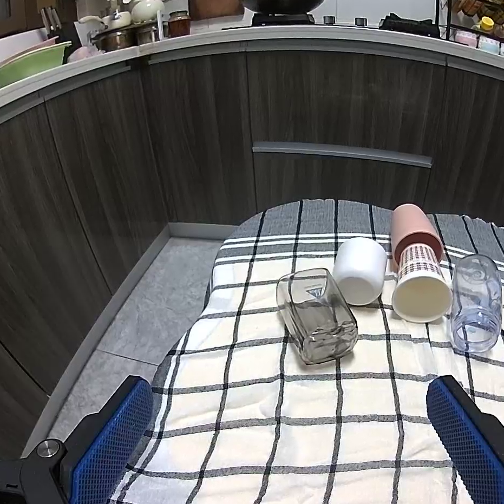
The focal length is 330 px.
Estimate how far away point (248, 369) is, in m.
0.352
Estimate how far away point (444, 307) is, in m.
0.373
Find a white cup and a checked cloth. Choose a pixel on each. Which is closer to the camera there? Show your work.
White cup: pixel (361, 260), depth ≈ 39.4 cm
Checked cloth: pixel (280, 486), depth ≈ 25.5 cm
Comparison: 25.5 < 39.4
Closer: checked cloth
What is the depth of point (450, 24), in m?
0.857
